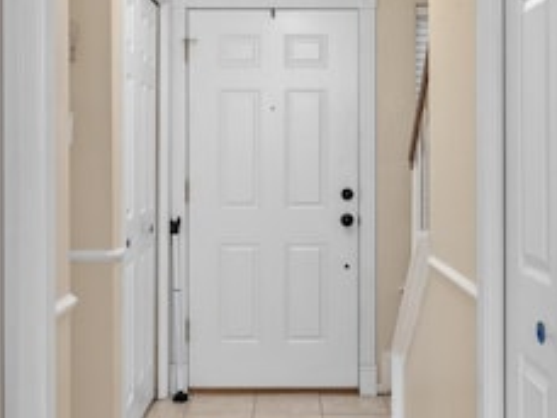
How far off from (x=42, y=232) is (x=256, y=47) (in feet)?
10.2

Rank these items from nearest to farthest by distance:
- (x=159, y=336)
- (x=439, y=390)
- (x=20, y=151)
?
1. (x=20, y=151)
2. (x=439, y=390)
3. (x=159, y=336)

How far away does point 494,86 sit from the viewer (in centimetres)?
205

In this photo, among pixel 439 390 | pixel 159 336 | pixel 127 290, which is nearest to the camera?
pixel 439 390

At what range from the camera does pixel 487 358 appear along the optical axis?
2.09 meters

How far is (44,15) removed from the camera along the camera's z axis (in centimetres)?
183

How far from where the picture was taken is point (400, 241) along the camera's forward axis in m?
4.84

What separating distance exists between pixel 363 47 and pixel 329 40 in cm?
19

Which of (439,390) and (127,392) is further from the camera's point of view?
(127,392)

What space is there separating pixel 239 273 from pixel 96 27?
194cm

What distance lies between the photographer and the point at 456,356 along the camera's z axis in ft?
8.21

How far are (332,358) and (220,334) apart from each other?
24.5 inches

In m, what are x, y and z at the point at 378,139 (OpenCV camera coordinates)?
(0.54, -0.38, 4.80)

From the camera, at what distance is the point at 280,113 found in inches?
190

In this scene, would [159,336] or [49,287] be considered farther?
[159,336]

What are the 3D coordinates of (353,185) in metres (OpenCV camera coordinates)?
(0.41, -0.13, 4.82)

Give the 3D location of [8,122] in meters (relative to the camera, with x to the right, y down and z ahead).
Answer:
(-0.55, -0.18, 1.82)

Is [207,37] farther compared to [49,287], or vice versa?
[207,37]

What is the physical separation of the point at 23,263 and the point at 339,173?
312 cm

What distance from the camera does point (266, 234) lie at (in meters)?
4.84

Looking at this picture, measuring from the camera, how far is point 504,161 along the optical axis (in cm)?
206

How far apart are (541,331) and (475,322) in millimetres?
407

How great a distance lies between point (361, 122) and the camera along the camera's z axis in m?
4.80
